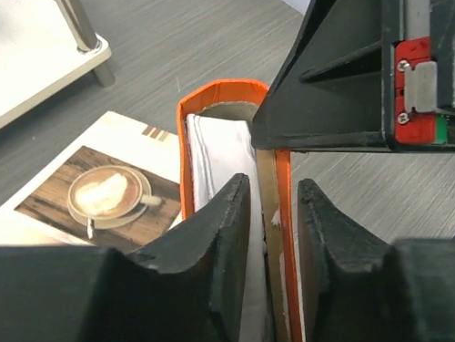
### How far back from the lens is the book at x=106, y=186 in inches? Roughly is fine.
Approx. 15in.

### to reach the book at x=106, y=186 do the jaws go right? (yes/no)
No.

